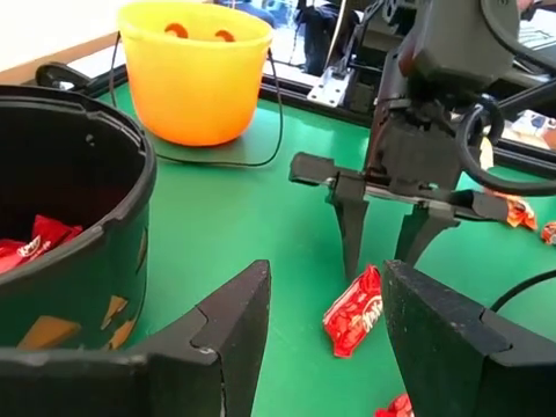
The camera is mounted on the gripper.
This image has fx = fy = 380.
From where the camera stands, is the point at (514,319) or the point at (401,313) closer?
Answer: the point at (401,313)
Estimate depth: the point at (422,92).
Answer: approximately 272 mm
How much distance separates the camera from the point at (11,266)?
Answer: approximately 249 mm
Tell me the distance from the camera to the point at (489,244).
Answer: approximately 411 mm
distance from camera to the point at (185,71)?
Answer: approximately 381 mm
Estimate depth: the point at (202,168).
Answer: approximately 436 mm
